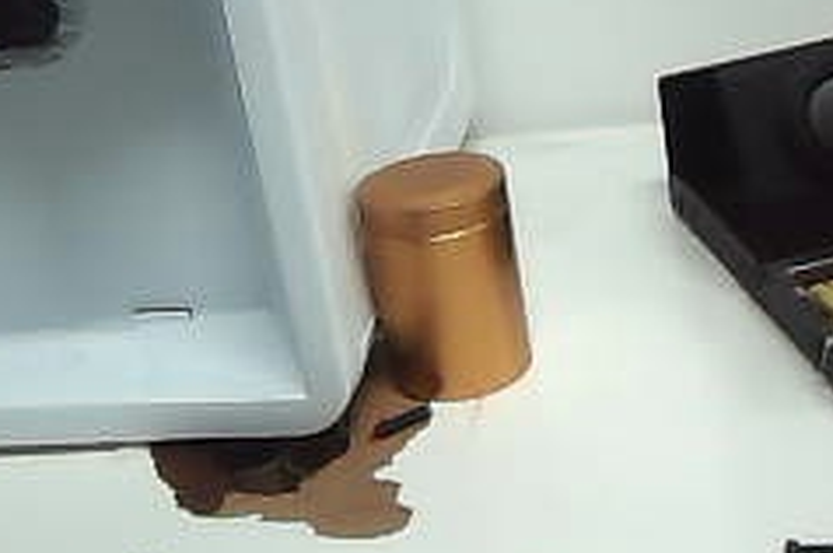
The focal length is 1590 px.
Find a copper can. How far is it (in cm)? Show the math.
Location: (432, 211)
Opposite edges: (425, 155), (461, 398)
Size in the image = sqrt((461 - 425)^2 + (398 - 155)^2) = 246 px
Real size: about 7.3 cm
Distance = focal length * real size / size in the image = 1590 * 7.3 / 246 = 47.2 cm
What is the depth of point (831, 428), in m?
0.430
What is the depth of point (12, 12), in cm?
41.9
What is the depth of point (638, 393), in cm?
46.0
